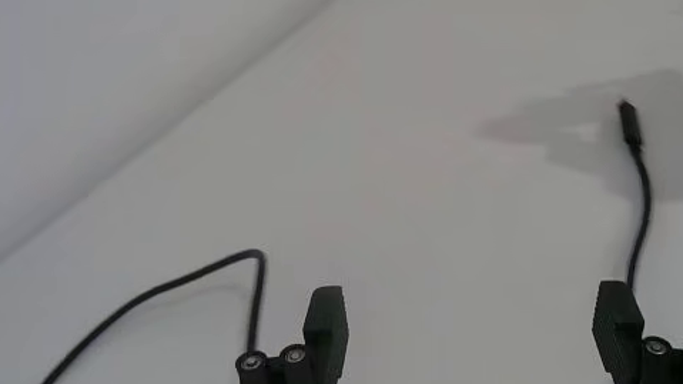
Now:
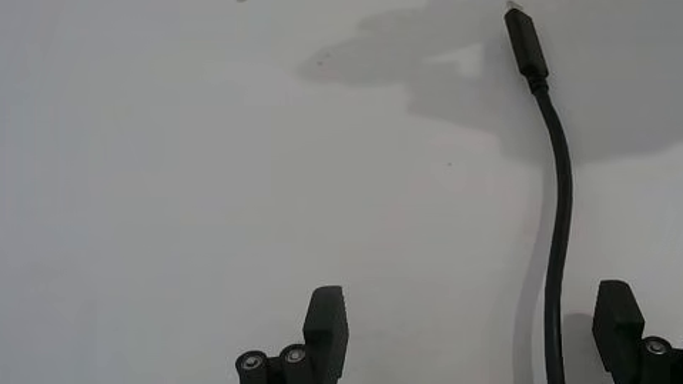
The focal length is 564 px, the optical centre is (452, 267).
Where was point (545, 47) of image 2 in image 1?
[643, 128]
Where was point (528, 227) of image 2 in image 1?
[619, 238]
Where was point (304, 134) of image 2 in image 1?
[474, 171]
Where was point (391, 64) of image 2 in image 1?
[536, 132]
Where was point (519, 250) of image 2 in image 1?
[612, 251]
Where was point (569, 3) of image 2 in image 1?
[663, 101]
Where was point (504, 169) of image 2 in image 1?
[607, 201]
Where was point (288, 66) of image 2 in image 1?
[466, 128]
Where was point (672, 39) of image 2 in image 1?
out of view
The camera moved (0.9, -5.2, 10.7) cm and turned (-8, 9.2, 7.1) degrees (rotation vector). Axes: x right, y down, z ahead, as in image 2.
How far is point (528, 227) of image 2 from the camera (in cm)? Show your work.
Match in image 1: (619, 238)
Lens distortion: small
Corrected for the turn = (619, 238) rotated by (8, -9.2, -7.1) degrees = (517, 146)
Shift in y = 146 - 227 = -81 px
Pixels from centre = 146 - 267 = -121 px
Depth = (focal length * move down - pixels from centre * move ahead) / shift = (564 * (-5.2) - (-121) * 10.7) / (-81) = (-2932.8 - (-1294.7)) / (-81) = -1638.1 / (-81) = 20.2 cm
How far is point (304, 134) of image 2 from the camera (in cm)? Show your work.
Match in image 1: (474, 171)
Lens distortion: small
Corrected for the turn = (474, 171) rotated by (8, -9.2, -7.1) degrees = (365, 90)
Shift in x = 365 - 304 = 61 px
Pixels from centre = 365 - 452 = -87 px
Depth = (focal length * move right - pixels from centre * move ahead) / shift = (564 * 0.9 - (-87) * 10.7) / 61 = (507.6 - (-930.9)) / 61 = 1438.5 / 61 = 23.6 cm
